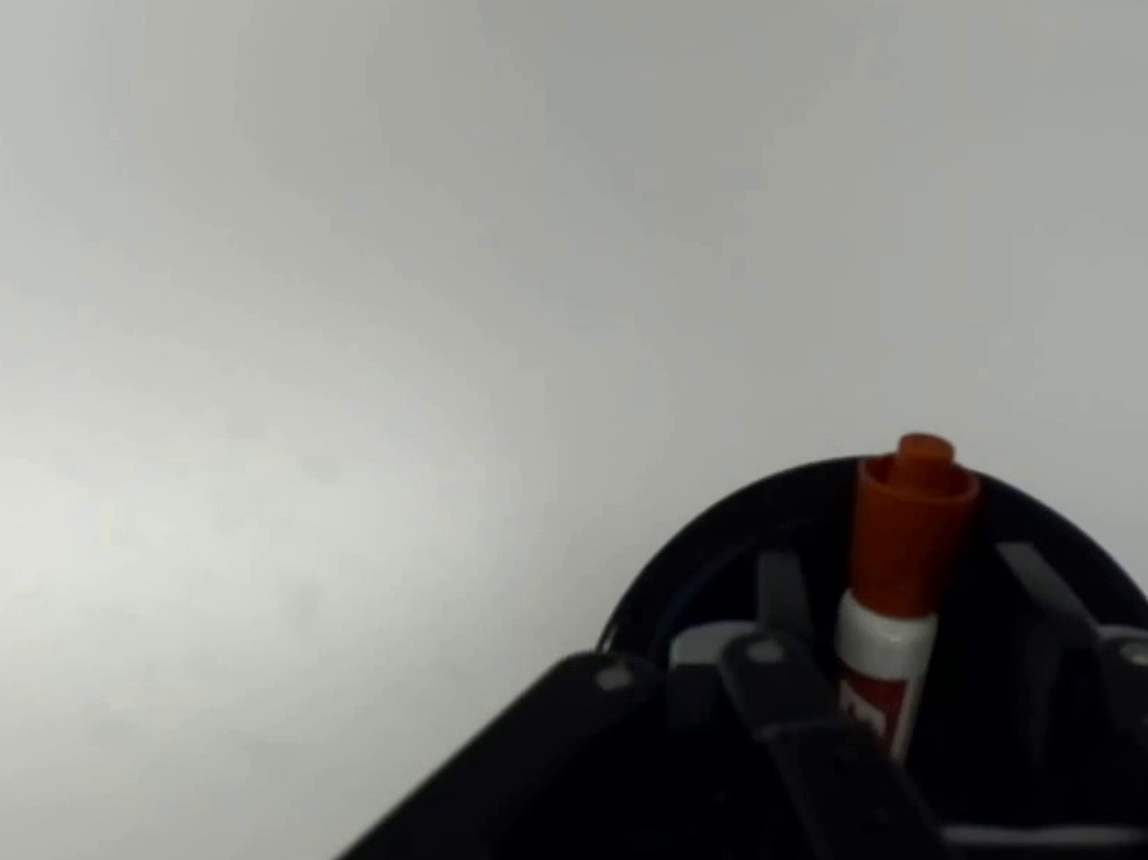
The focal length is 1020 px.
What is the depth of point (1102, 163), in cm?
31.8
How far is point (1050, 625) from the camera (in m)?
0.138
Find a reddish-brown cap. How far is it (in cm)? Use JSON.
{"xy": [913, 485], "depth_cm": 15.8}
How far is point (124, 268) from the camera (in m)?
0.264
